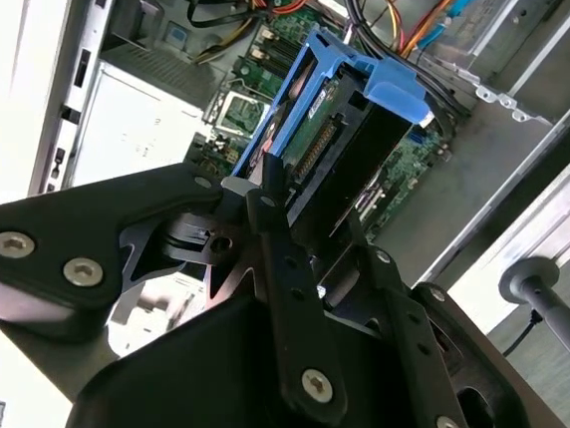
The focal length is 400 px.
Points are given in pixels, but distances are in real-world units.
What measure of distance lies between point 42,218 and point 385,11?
0.416m

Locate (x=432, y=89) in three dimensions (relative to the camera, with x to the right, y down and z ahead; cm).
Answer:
(13.1, -11.0, 35.4)

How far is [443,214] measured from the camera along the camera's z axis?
1.328 ft

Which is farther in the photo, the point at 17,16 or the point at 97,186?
the point at 17,16

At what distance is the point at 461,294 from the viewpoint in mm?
589

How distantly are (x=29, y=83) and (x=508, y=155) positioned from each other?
0.495m

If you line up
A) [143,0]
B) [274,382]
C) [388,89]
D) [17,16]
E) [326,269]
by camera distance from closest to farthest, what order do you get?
1. [274,382]
2. [388,89]
3. [326,269]
4. [143,0]
5. [17,16]

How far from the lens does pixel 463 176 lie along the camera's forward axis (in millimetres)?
405

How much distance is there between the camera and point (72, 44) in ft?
0.842

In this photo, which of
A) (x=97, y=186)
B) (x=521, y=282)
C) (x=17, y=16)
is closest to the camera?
(x=97, y=186)

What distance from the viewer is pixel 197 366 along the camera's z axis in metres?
0.065

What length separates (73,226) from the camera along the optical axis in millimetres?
74

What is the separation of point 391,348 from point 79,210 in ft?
0.235

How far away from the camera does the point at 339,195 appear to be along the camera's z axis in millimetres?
129

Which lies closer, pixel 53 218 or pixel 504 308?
pixel 53 218

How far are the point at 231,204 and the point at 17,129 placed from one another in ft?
1.522

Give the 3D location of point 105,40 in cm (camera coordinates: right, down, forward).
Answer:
(-12.4, -11.9, 26.6)

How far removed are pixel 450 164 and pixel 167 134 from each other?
30.1 cm

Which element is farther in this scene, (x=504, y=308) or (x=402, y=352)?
(x=504, y=308)

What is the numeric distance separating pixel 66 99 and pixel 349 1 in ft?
0.758

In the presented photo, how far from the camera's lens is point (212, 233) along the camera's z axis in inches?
4.19

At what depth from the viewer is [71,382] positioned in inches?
2.39

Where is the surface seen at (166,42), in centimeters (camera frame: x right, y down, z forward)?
(-12.1, -17.6, 40.1)
